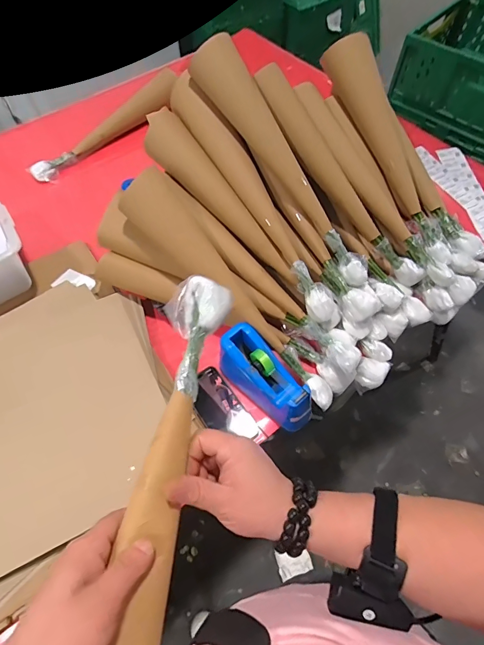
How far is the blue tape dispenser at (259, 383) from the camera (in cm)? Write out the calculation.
Edges: (223, 334), (305, 424)
Physical size parallel to the image plane ≈ 22.4 cm
Apparent size = √((305 - 223)² + (424 - 334)²) = 122 px
Focal length ≈ 380 px
Distance from the camera = focal length × physical size / apparent size = 380 × 22.4 / 122 = 69.8 cm
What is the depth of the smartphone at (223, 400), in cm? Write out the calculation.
Edges: (202, 370), (254, 439)
Physical size parallel to the image plane ≈ 16.3 cm
Apparent size = √((254 - 202)² + (439 - 370)²) = 86 px
Distance from the camera = focal length × physical size / apparent size = 380 × 16.3 / 86 = 72.0 cm
